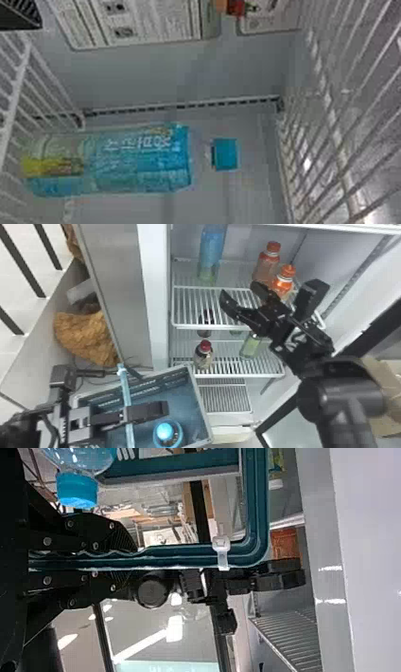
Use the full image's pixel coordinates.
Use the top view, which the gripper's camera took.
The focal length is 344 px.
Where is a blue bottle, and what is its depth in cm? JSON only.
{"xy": [144, 158], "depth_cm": 30.6}
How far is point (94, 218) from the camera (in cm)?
46.1
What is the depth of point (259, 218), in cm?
43.1
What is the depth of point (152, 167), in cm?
30.5
